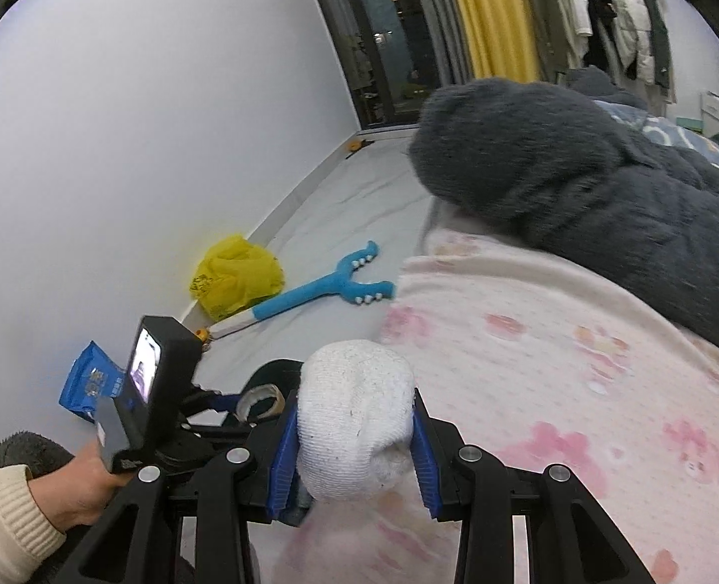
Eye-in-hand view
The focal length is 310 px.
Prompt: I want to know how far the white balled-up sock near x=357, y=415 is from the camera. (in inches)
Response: About 3.8 inches.

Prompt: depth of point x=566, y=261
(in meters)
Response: About 0.218 meters.

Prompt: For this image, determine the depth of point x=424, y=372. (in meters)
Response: About 0.206 meters.

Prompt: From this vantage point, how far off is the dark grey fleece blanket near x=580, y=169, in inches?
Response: About 7.6 inches.

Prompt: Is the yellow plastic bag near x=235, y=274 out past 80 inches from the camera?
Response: No.

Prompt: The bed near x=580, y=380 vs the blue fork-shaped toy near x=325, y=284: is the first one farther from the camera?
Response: No.

